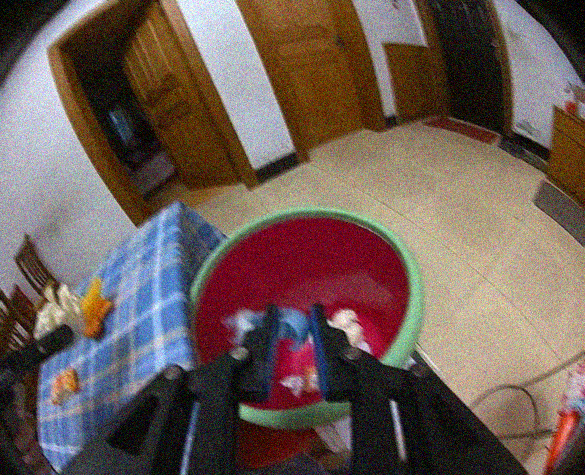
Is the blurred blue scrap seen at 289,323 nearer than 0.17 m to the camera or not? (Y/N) Y
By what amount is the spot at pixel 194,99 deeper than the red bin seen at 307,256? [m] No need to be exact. 0.9 m
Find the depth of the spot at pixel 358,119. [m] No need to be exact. 1.9 m
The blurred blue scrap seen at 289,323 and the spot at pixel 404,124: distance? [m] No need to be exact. 2.4 m
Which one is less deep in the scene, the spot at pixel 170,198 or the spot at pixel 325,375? The spot at pixel 325,375
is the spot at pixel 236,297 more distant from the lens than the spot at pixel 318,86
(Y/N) N
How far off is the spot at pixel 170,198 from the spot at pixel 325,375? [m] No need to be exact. 2.7 m
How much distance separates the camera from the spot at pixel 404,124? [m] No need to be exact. 1.8 m
